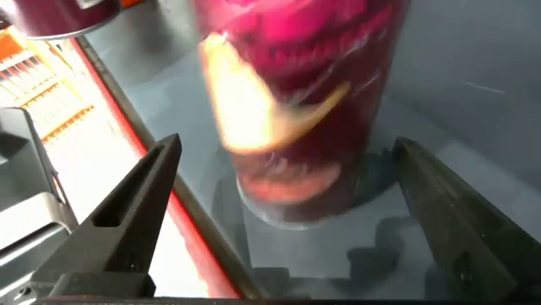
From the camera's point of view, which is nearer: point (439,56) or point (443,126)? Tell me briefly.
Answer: point (443,126)
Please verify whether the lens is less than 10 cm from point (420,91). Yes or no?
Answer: No.
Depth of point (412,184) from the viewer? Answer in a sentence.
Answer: That's 10.6 cm.
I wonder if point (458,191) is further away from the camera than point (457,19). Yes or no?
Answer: No.
